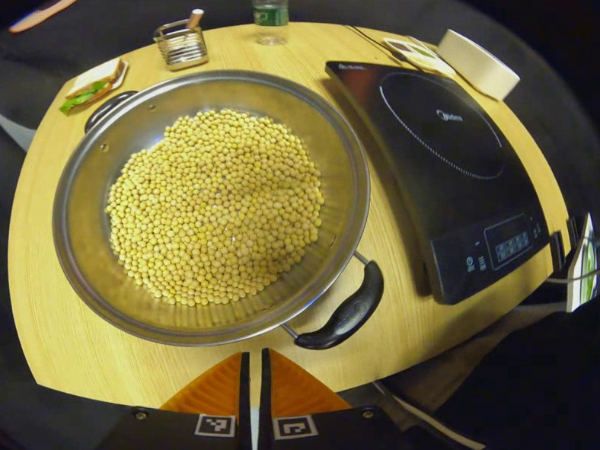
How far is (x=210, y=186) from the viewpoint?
0.200 m

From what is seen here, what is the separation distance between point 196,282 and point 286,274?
7.2 cm

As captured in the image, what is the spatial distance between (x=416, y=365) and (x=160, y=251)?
0.270m

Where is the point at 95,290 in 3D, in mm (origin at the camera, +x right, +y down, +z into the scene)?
(-143, 52, 122)

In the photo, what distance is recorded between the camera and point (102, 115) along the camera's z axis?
19.6 centimetres

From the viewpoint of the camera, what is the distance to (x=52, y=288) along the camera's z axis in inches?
6.50

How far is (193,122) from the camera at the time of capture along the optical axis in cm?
20.8

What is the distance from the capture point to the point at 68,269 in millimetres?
114

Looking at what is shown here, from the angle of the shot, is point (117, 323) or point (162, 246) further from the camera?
point (162, 246)

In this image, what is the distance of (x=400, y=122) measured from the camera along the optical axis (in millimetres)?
212

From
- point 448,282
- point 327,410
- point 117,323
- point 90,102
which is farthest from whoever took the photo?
point 90,102

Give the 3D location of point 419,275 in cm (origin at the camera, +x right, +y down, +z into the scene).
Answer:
(11.6, 5.0, 20.7)

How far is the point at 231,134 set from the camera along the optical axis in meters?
0.215

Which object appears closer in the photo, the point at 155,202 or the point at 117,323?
the point at 117,323

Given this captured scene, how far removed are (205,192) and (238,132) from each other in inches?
3.01

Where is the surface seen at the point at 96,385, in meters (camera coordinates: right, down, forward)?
(-0.214, 0.203, 0.137)

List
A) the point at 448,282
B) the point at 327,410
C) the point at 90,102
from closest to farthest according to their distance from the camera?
the point at 327,410 < the point at 448,282 < the point at 90,102

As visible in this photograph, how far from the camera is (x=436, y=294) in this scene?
0.164m

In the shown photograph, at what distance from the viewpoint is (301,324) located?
18.7cm

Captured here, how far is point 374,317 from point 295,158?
0.176 meters

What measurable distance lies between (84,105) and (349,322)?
0.534m

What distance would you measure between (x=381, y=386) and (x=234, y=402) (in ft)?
0.574

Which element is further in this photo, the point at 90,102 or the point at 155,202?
the point at 90,102
